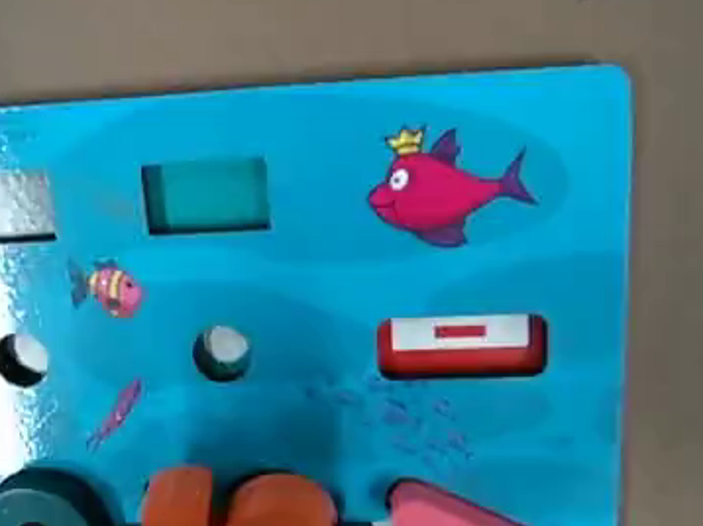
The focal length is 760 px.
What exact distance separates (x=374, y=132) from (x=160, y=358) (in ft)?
0.211

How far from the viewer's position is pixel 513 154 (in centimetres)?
14.6

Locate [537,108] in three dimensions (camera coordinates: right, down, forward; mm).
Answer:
(34, -28, 144)

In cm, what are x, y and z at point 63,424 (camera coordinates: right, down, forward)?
(-6.3, 3.6, 16.2)

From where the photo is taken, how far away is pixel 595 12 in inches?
5.67

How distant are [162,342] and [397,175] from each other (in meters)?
0.059

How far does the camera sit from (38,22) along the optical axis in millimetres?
148

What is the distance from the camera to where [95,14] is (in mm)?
147

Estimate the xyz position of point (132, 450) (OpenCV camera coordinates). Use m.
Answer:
(-0.048, 0.041, 0.162)

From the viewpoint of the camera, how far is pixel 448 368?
0.517 ft

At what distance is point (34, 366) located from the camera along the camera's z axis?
162 millimetres

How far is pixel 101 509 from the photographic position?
16.5 cm

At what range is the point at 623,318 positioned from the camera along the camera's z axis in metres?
0.153

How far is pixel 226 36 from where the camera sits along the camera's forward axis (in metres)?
0.147

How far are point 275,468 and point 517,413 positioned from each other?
2.05 inches

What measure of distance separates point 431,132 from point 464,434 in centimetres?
6.2

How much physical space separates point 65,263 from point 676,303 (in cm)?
12.4

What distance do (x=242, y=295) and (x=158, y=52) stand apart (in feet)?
0.167
